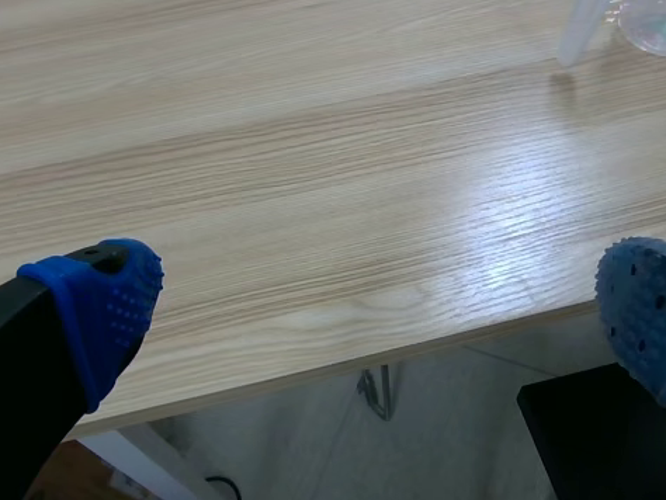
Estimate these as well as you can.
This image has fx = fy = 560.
Question: what's the real distance the point at (609, 136) to the point at (245, 135)
(in cm) Roughly is fine.
Answer: About 25 cm

Question: what's the real distance the point at (253, 476) to the point at (559, 270)
(in cm) Roughly is fine.
Answer: About 89 cm

Question: what's the real distance the point at (356, 184) to the point at (624, 399)
(in cm) Roughly is fine.
Answer: About 34 cm

Question: In terms of distance to the camera, which is greater: the point at (253, 476) or the point at (332, 16)?
Answer: The point at (253, 476)

Question: So how far away from us is the point at (356, 184) in this picture? (in cm) Roughly is fine.
Answer: About 36 cm

Question: Quick one: depth of the point at (559, 270)? (in cm) Roughly is fine.
Answer: About 31 cm

